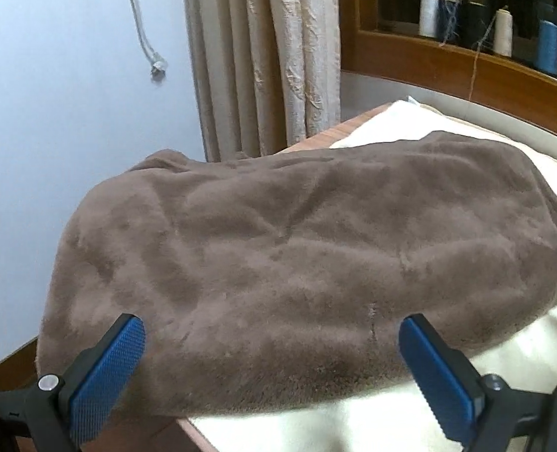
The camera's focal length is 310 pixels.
| the spot at (481, 189) depth | 234 mm |
| farther-by the spot at (224, 347) vs the spot at (418, 331) | 59 mm |
| farther from viewpoint the spot at (290, 118) vs the spot at (403, 257) | the spot at (290, 118) |
